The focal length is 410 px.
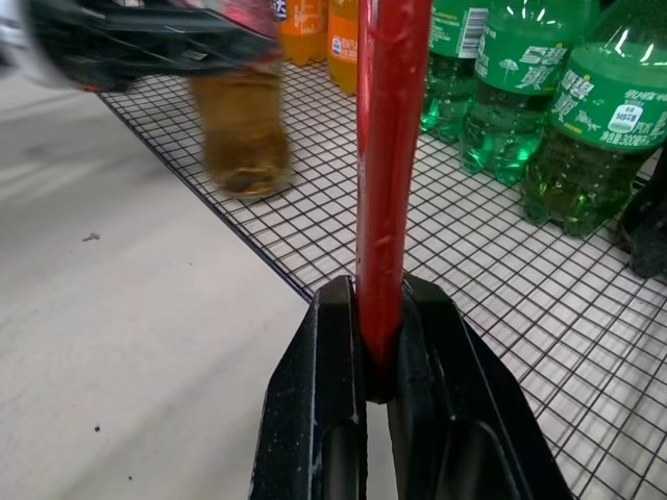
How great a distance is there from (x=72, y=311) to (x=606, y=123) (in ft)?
0.943

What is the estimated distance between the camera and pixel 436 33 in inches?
11.18

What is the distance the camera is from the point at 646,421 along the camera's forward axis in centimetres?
17.2

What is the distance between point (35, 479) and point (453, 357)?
0.158 m

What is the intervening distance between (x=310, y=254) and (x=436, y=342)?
16.9cm

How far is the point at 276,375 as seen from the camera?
0.065 meters

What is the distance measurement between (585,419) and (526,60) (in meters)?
0.196

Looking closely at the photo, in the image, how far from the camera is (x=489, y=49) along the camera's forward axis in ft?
0.829

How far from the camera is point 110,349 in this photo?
0.181 m

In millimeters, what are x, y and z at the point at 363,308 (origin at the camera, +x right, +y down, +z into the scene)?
(6, 10, 70)

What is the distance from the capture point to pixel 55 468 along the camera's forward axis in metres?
0.144

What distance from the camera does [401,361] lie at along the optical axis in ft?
0.218

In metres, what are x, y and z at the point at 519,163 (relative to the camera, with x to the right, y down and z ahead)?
(0.134, -0.060, 0.290)

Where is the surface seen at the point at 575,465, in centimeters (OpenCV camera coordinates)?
(9.5, 8.4, 15.6)

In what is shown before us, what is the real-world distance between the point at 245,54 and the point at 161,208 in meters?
0.108

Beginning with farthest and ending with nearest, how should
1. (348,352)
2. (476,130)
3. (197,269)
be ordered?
(476,130) > (197,269) > (348,352)

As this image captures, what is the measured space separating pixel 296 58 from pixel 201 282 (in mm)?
297

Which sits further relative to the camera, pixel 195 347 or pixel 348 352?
pixel 195 347

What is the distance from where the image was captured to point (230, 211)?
25.6 cm

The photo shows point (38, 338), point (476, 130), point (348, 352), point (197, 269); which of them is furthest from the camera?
point (476, 130)

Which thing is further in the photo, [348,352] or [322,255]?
[322,255]

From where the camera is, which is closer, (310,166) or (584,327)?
(584,327)

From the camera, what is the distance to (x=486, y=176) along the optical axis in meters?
0.310
